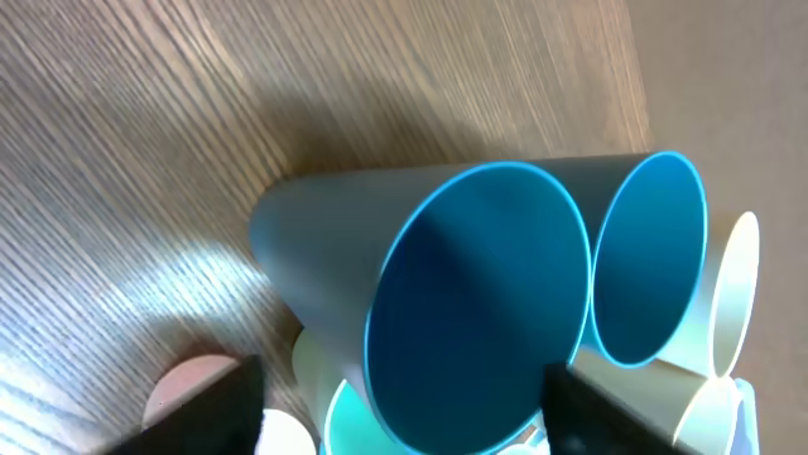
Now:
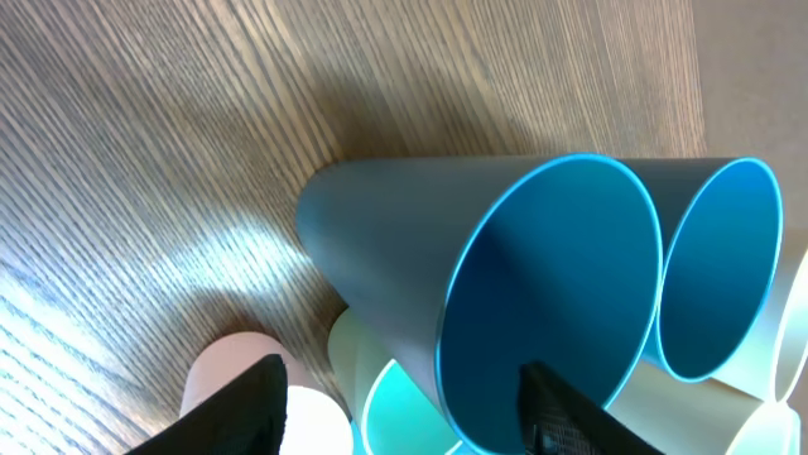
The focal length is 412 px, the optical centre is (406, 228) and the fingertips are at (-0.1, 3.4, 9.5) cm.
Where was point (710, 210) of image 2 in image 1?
[635, 204]
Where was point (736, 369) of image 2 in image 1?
[677, 349]
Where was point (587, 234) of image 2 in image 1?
[522, 235]
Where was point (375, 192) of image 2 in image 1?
[314, 209]
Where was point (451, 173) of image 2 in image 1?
[379, 187]
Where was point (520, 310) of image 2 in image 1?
[468, 312]
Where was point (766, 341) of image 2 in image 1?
[702, 321]
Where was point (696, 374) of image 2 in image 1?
[637, 360]
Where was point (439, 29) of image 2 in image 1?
[381, 39]
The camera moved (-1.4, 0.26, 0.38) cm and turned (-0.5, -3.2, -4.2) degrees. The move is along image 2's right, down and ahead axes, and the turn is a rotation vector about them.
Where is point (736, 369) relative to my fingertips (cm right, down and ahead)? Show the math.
In image 1: (677, 349)
Lens distortion: small
Corrected for the turn = (677, 349) rotated by (0.5, 3.2, 4.2) degrees = (700, 371)
Disparity in x = 700 - 736 = -36 px
Pixels from centre = 700 - 406 = 294 px
Depth = (focal length · move right - pixels from centre · move ahead) / disparity = (412 · (-1.4) - 294 · 0.38) / (-36) = (-576.8 - 111.72) / (-36) = -688.52 / (-36) = 19.1 cm
Right of the camera ≈ 15.6 cm
Down from the camera ≈ 6.6 cm
From the fingertips = (right, down, depth) - fingertips = (15.6, 6.6, 19.1) - (-0.1, 3.4, 9.5) = (15.7, 3.2, 9.6) cm
Between the fingers? no
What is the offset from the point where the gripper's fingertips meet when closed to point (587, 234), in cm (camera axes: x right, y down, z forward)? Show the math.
In image 1: (522, 235)
Lens distortion: small
Corrected for the turn = (522, 235) rotated by (0.5, 3.2, 4.2) degrees = (546, 241)
Disparity in x = 546 - 587 = -41 px
Pixels from centre = 546 - 406 = 140 px
Depth = (focal length · move right - pixels from centre · move ahead) / disparity = (412 · (-1.4) - 140 · 0.38) / (-41) = (-576.8 - 53.2) / (-41) = -630 / (-41) = 15.4 cm
Right of the camera = (x - centre x) · depth / focal length = (587 - 406) · 15.4 / 412 = 6.8 cm
Down from the camera = (y - centre y) · depth / focal length = (234 - 228) · 15.4 / 412 = 0.2 cm
From the fingertips = (right, down, depth) - fingertips = (6.8, 0.2, 15.4) - (-0.1, 3.4, 9.5) = (6.9, -3.2, 5.9) cm
Between the fingers? no
